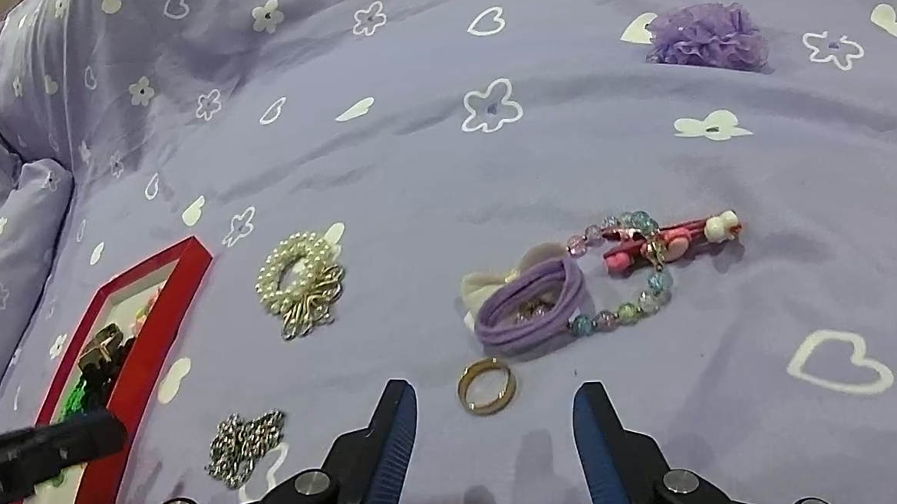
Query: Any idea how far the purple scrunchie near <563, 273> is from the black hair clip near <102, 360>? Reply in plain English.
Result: Taking depth into account, the purple scrunchie near <563, 273> and the black hair clip near <102, 360> are 15.2 in apart.
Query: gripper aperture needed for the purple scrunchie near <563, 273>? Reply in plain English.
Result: The real-world width of the purple scrunchie near <563, 273> is close to 1.1 in.
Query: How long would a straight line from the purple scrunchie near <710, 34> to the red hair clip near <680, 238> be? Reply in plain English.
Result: A straight line from the purple scrunchie near <710, 34> to the red hair clip near <680, 238> would be 6.0 in long.
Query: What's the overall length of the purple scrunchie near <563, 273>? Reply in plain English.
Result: Measured end to end, the purple scrunchie near <563, 273> is approximately 1.9 in.
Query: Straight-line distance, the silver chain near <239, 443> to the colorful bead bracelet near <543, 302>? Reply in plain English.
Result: The distance separating the silver chain near <239, 443> and the colorful bead bracelet near <543, 302> is roughly 6.8 in.
